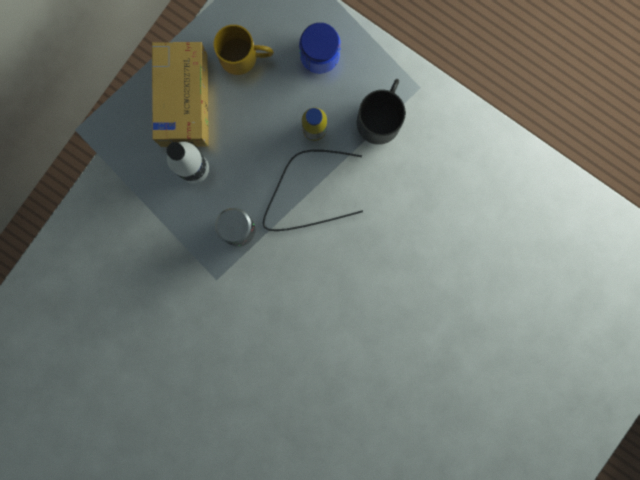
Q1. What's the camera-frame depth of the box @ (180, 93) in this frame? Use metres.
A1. 1.70

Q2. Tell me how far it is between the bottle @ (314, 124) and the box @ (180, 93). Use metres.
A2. 0.26

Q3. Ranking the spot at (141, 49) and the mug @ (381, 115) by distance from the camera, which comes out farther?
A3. spot at (141, 49)

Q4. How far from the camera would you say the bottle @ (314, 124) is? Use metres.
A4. 1.66

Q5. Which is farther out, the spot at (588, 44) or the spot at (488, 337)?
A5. spot at (588, 44)

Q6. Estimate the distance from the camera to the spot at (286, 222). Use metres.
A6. 1.78

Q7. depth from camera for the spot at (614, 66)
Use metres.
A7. 2.56

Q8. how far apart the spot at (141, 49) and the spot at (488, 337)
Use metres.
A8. 1.36

